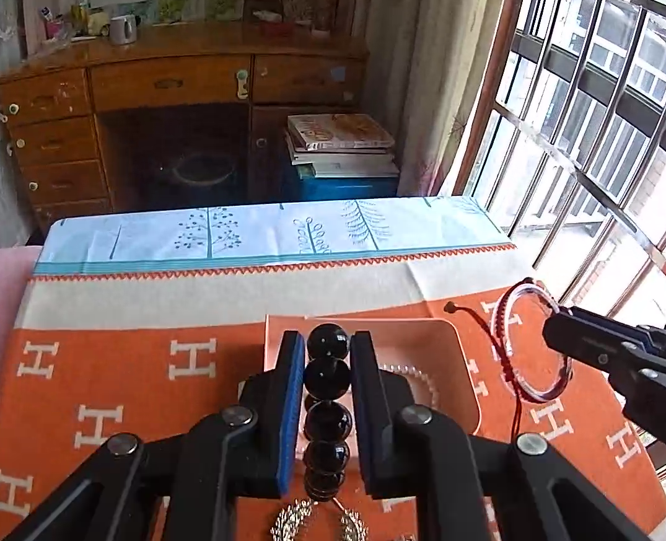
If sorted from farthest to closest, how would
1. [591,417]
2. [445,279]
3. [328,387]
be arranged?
[445,279], [591,417], [328,387]

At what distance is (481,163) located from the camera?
0.988 metres

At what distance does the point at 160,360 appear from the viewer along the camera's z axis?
33.6 cm

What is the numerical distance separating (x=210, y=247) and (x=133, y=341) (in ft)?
0.518

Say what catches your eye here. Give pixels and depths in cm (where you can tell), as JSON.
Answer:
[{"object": "wooden desk", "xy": [177, 121], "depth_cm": 122.3}, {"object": "black bead bracelet", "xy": [327, 409]}, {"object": "orange blanket", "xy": [109, 406], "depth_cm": 29.0}]

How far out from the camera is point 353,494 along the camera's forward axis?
0.275 m

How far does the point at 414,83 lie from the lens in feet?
2.640

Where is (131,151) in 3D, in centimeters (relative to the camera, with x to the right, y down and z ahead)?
(-75.0, -42.9, 122.5)

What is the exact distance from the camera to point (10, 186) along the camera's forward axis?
3.251 ft

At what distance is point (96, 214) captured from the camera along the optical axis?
3.779 ft

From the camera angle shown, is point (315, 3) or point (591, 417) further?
point (315, 3)

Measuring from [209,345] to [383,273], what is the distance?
0.717 feet

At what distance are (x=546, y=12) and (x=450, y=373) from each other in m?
0.881

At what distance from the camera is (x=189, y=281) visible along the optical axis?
1.341 ft

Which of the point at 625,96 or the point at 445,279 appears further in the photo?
the point at 625,96

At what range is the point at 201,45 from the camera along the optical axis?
0.919 m

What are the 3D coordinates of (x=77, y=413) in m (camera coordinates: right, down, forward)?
(-0.233, 0.138, 0.277)

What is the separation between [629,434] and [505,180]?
0.750 meters
